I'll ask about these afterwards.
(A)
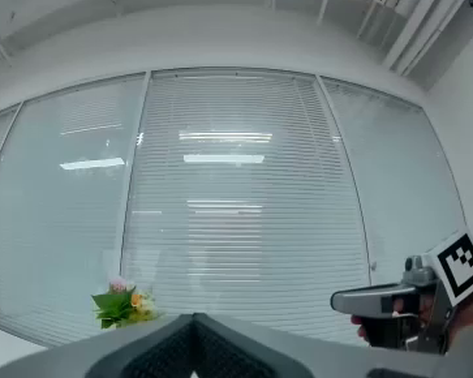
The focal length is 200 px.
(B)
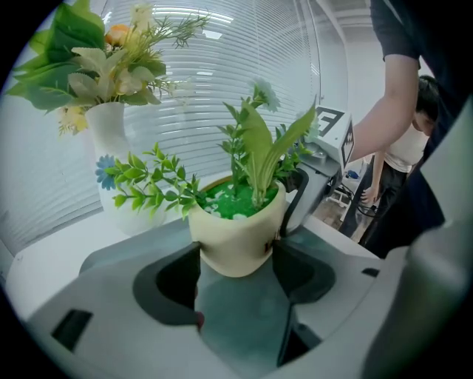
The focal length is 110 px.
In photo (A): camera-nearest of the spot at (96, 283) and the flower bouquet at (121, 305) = flower bouquet at (121, 305)
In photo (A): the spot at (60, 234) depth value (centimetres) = 64.5
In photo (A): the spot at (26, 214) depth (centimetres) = 64.2
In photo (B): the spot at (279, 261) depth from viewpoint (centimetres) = 7.3
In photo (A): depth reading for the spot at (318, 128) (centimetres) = 110.8
